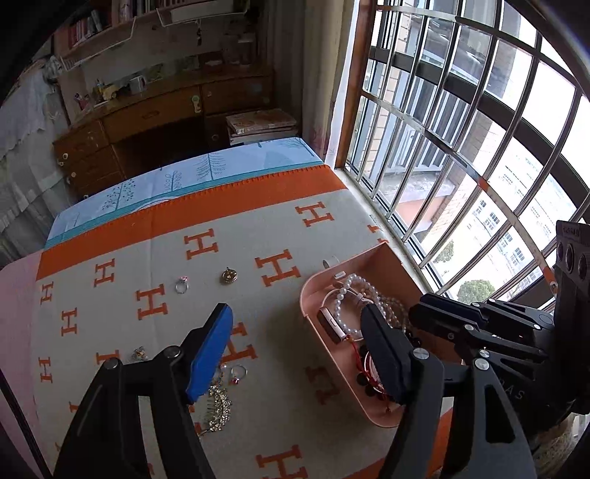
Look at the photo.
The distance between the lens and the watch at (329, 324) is 22.2 centimetres.
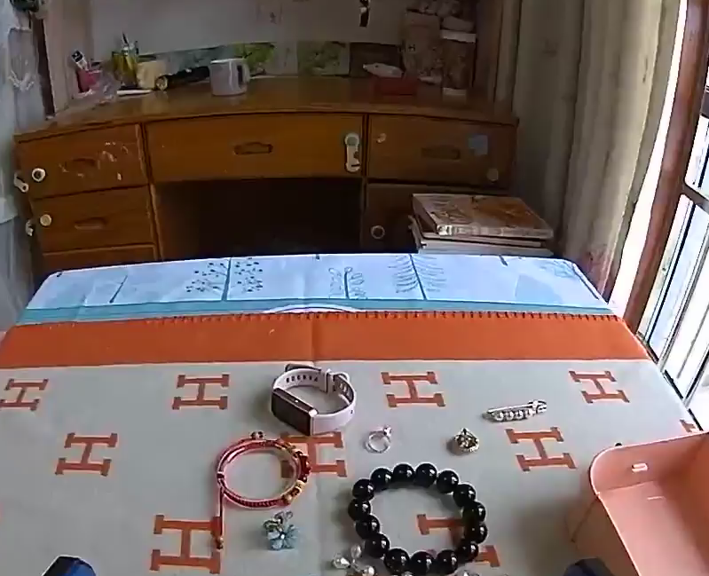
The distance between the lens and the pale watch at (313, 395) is 43.3 centimetres.
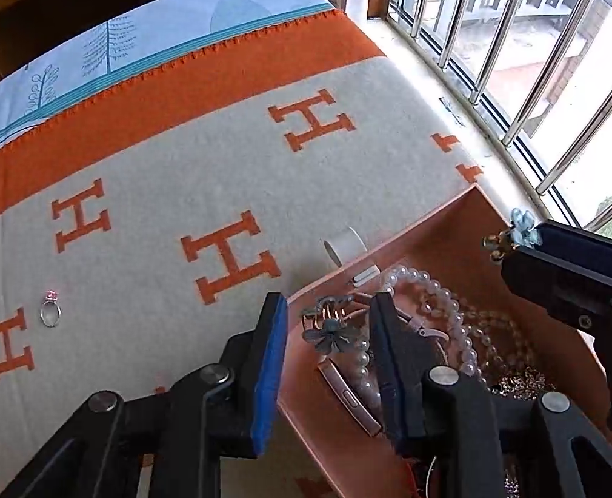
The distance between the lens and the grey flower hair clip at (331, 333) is 16.7 centimetres.
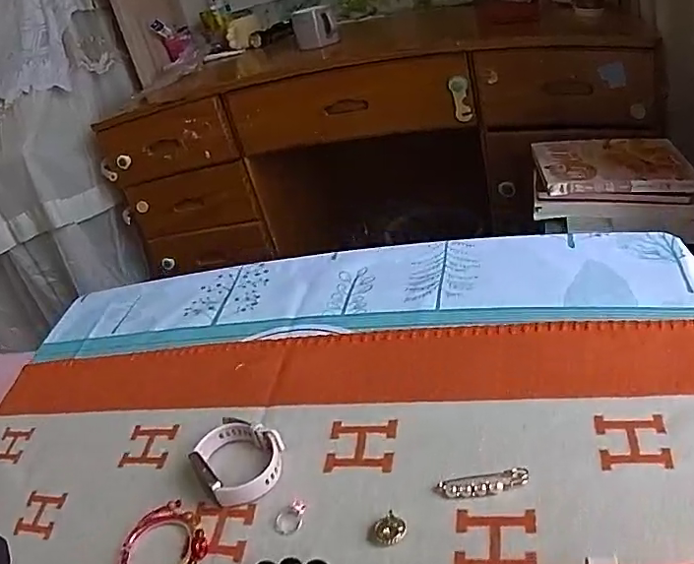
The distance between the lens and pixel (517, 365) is 41.1 centimetres.
